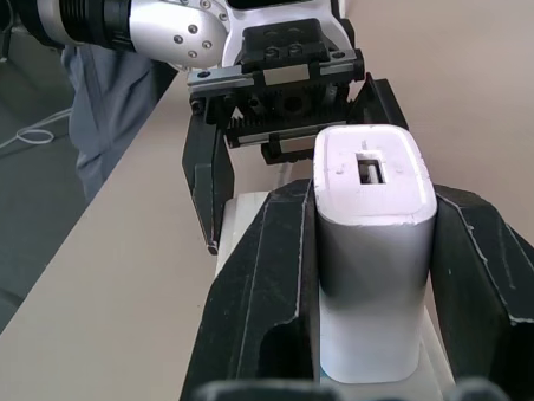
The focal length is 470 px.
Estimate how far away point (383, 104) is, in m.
0.176
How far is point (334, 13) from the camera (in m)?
0.251
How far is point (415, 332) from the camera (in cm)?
9.8
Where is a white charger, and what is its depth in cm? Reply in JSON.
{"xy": [375, 189], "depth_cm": 8.7}
